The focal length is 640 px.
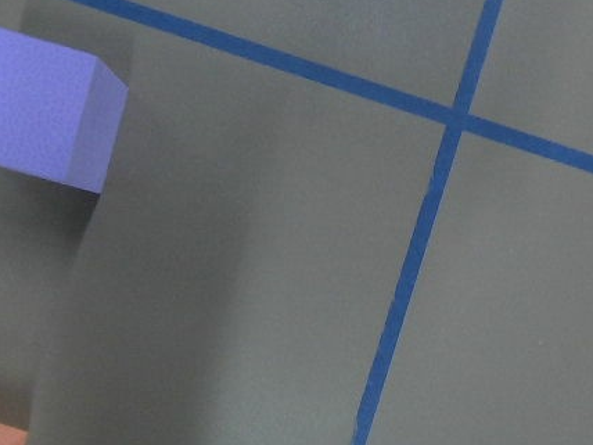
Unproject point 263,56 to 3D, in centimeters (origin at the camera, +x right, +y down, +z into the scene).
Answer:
(-1.8, -9.4, 36.7)

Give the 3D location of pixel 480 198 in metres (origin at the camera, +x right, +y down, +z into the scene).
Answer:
(0.107, -0.014, 0.367)

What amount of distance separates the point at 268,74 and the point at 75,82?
0.108 m

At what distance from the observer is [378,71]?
1.205 feet

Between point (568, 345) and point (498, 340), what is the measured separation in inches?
1.68

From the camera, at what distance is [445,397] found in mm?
364

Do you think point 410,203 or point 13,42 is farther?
point 410,203

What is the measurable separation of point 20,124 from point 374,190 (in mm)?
185

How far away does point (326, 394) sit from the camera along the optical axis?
362 millimetres

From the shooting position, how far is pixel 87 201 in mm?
363

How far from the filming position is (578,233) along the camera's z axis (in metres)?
0.367

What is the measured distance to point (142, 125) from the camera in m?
0.364

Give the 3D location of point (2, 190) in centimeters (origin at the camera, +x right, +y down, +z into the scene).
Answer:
(-16.2, -1.7, 36.2)

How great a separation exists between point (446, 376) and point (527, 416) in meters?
0.054

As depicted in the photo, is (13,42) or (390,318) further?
(390,318)

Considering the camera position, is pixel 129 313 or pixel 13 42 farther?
pixel 129 313

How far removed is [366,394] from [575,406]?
4.90 inches

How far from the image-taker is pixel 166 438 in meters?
0.360

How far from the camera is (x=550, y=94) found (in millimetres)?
369

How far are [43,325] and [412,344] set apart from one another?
0.207 metres

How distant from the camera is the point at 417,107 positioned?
0.367 meters
